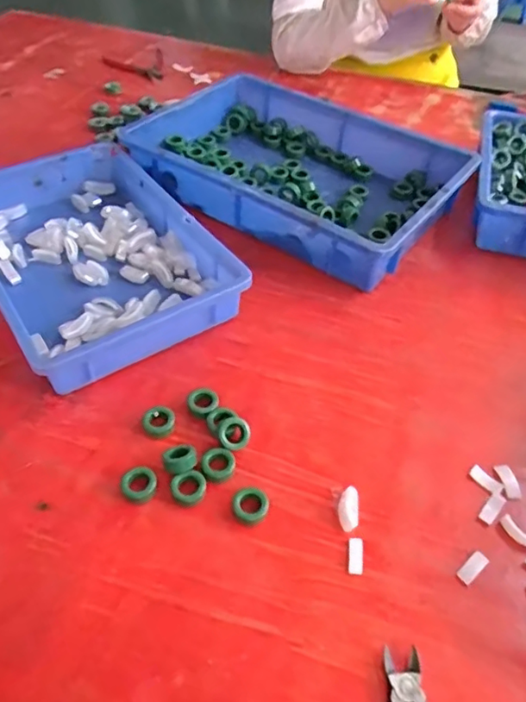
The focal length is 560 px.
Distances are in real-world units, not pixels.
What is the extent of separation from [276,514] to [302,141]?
2.100 ft

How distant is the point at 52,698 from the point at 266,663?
0.152 metres

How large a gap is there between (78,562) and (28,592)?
0.135ft

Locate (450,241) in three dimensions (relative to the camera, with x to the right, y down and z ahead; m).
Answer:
(0.271, -0.158, 0.807)

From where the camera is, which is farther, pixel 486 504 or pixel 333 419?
pixel 333 419

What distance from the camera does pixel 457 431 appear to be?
554 mm

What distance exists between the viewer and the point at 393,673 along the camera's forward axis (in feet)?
1.304

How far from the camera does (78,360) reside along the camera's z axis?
0.522 meters

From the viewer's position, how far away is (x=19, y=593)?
43.3cm

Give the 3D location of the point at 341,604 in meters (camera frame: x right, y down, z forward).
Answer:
(0.062, 0.200, 0.439)

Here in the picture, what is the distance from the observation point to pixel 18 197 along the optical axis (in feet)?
2.507

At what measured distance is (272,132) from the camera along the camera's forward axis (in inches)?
36.21

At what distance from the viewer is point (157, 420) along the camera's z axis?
1.763 ft

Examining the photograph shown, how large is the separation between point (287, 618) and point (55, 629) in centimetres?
17.5

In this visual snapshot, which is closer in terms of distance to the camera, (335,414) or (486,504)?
(486,504)

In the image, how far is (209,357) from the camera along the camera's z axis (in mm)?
612

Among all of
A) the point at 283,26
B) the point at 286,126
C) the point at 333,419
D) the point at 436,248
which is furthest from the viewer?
the point at 283,26

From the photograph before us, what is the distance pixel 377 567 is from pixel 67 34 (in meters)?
1.271

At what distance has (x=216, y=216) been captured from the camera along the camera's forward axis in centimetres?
78.0

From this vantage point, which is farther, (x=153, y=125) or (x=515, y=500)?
(x=153, y=125)

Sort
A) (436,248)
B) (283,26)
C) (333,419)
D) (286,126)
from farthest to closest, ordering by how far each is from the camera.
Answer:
(283,26) > (286,126) > (436,248) > (333,419)

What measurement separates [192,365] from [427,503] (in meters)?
0.274

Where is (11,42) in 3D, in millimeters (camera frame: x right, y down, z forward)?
(-506, -620, 1123)
